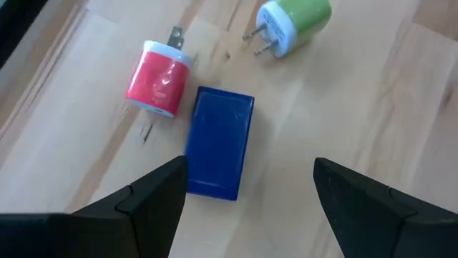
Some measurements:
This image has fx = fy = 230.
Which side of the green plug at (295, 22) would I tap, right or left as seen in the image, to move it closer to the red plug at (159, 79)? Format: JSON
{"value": "right"}
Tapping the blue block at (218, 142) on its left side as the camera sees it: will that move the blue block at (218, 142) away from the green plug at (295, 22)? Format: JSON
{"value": "no"}
